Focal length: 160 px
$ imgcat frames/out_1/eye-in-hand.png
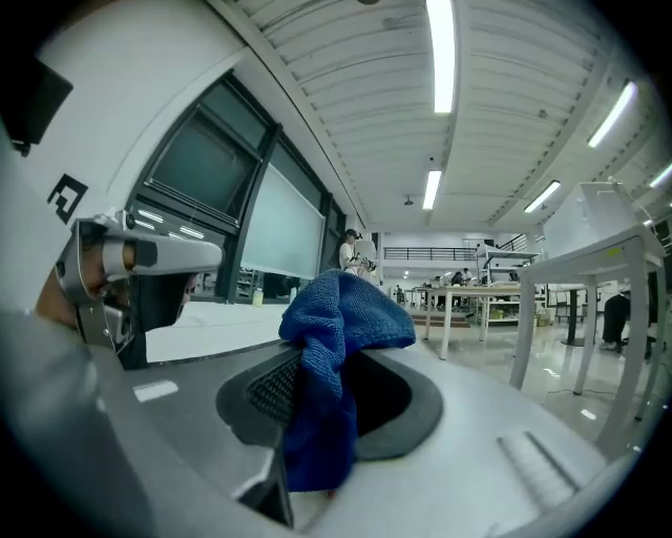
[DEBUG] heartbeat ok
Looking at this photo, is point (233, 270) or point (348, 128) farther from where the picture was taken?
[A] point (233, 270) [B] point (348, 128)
B
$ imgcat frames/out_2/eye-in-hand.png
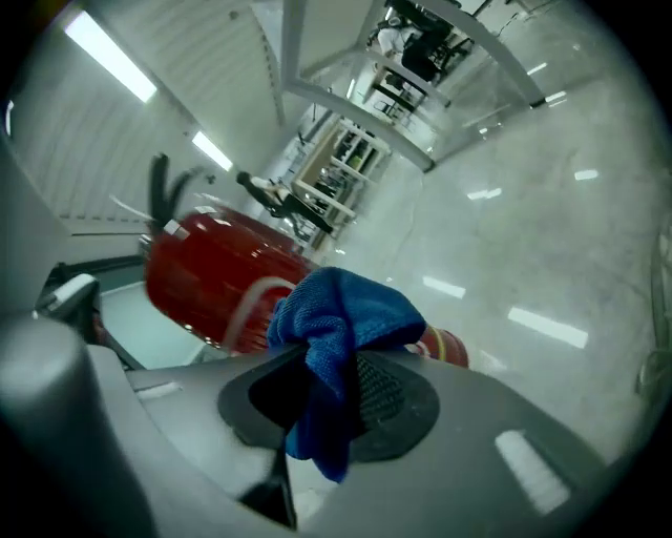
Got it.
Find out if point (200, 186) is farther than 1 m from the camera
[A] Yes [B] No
A
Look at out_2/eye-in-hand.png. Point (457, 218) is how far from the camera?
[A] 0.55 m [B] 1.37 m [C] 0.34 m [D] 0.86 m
C
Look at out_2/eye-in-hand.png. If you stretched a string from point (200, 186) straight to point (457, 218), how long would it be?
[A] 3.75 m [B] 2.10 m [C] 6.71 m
A
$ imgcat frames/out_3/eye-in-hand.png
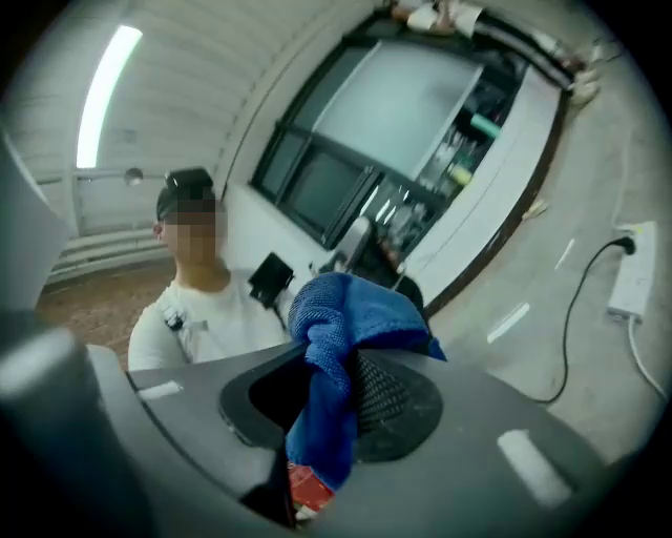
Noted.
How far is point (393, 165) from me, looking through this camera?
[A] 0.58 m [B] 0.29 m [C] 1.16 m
C
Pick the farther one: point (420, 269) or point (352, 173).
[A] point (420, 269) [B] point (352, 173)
B
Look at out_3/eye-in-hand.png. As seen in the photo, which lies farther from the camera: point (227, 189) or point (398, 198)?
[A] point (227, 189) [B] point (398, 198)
A
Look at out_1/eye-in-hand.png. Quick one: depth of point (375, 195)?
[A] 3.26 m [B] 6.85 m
A
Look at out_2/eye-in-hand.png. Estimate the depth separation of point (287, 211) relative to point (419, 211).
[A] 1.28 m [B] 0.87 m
A
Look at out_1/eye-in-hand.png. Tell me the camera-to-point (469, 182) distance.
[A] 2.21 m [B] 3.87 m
A
